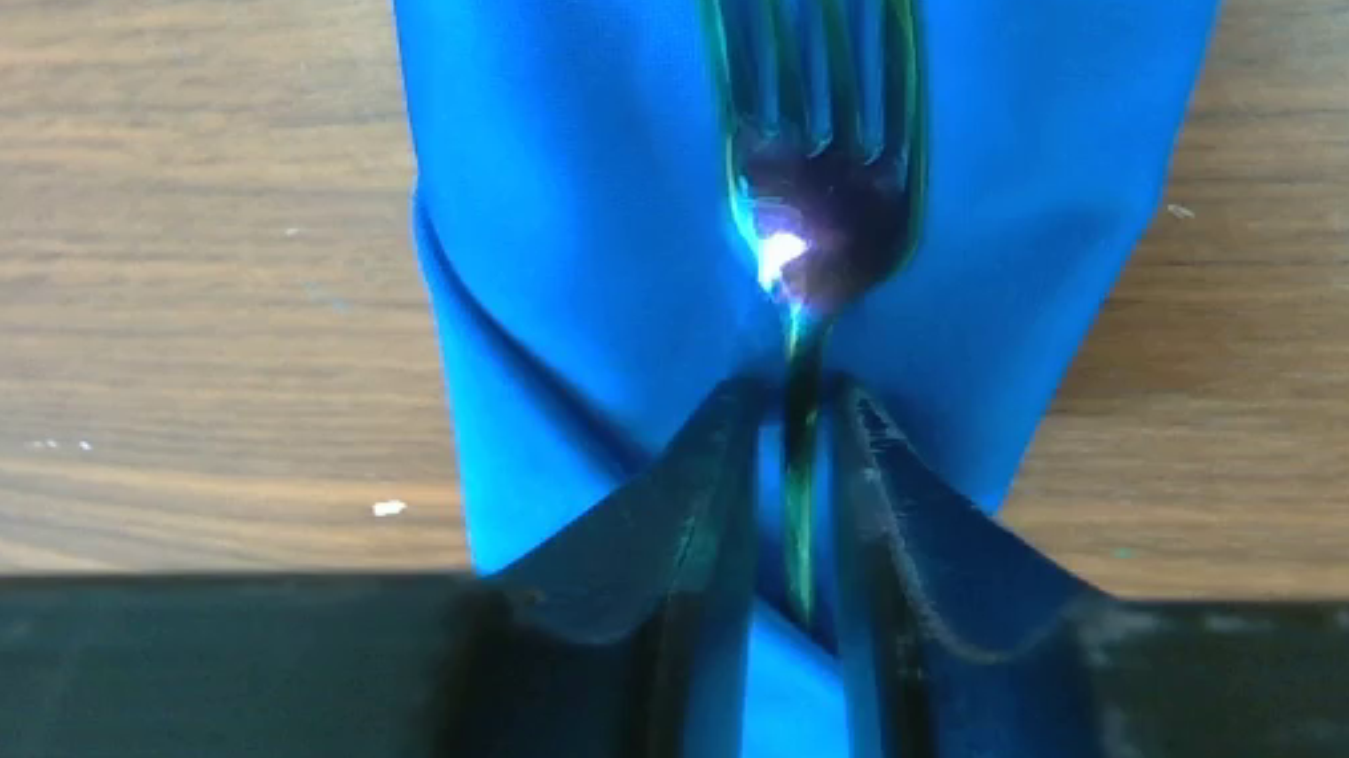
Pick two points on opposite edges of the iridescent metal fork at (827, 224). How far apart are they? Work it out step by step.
Actual size ≈ 2.1 cm
Edge pixels: (744, 238), (920, 209)
Apparent size = sqrt((920 - 744)^2 + (238 - 209)^2) = 178 px
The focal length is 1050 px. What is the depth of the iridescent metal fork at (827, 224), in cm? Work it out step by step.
Depth = focal length * actual size / apparent size = 1050 * 2.1 / 178 = 12.4 cm
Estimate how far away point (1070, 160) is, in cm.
11.8
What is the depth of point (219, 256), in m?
0.173
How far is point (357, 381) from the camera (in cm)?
18.4
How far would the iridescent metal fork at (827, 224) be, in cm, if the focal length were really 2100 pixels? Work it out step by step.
Depth = focal length * actual size / apparent size = 2100 * 2.1 / 178 = 24.8 cm
